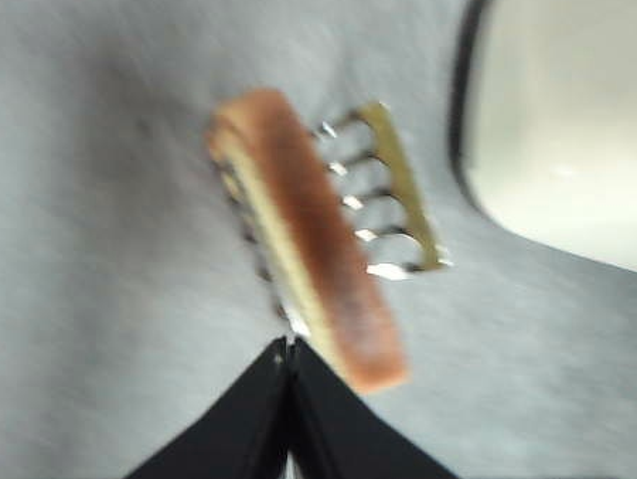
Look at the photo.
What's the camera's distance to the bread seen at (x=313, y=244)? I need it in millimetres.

about 204 millimetres

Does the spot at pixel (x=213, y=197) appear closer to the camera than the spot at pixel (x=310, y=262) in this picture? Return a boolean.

false

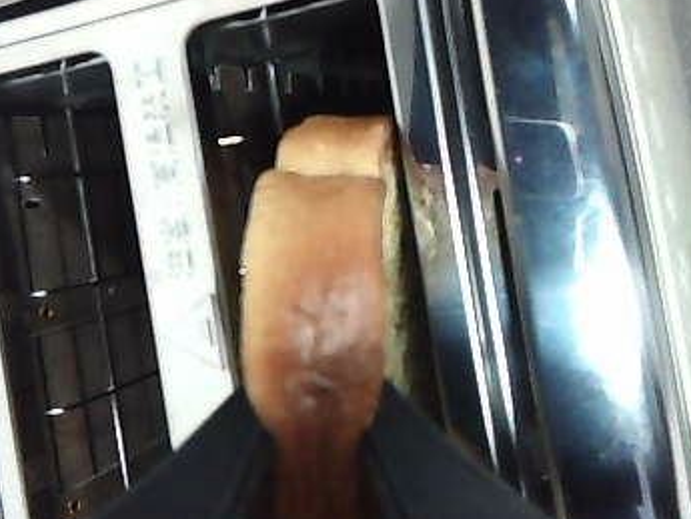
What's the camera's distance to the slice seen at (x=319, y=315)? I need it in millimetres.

about 100 millimetres

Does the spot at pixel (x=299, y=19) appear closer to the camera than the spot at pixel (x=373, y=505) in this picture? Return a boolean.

false

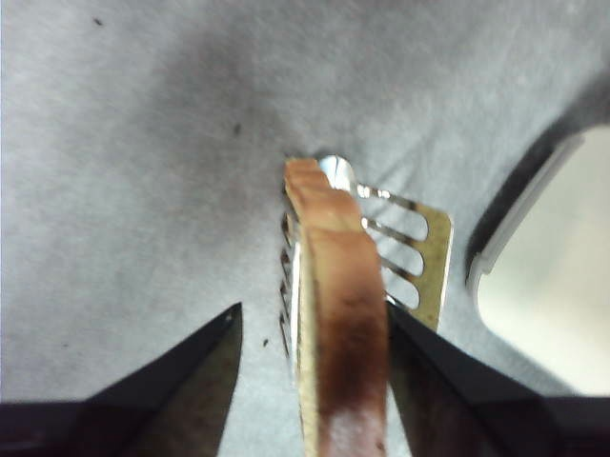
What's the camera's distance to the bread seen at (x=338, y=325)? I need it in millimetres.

about 98 millimetres

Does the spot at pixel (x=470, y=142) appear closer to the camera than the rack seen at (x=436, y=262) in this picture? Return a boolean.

false

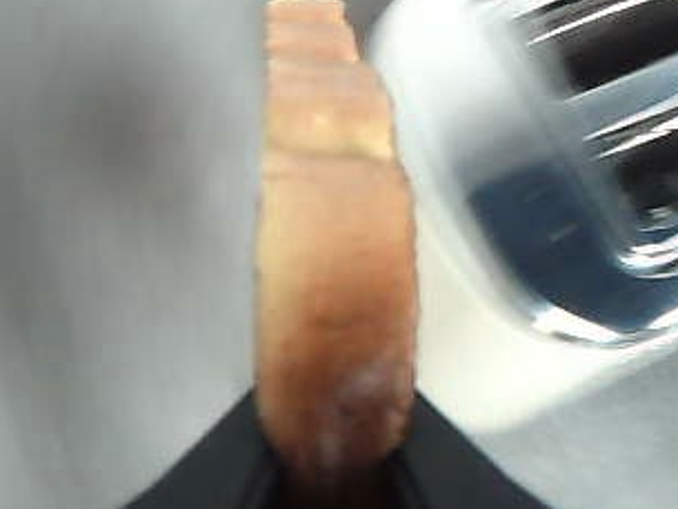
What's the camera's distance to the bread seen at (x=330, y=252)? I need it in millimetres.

about 100 millimetres

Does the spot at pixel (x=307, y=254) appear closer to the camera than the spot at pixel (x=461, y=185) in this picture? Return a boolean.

true

